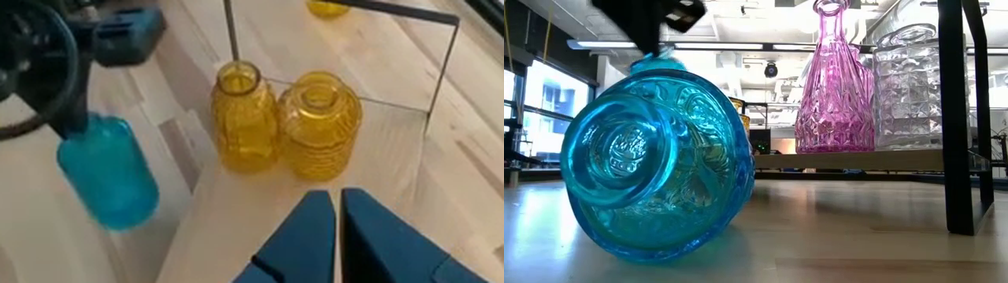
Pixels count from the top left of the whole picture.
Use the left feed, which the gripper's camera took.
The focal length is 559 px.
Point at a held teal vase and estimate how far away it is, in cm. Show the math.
Position in the image: (108, 172)
Opposite edges: (78, 194), (143, 152)
Span in the image = √((143 − 78)² + (194 − 152)²) = 77 px
Actual span ≈ 6.2 cm
Distance from the camera = focal length × actual span ÷ span in the image = 559 × 6.2 ÷ 77 = 45.0 cm
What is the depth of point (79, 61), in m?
0.366
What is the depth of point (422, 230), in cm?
53.6
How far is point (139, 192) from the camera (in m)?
0.471
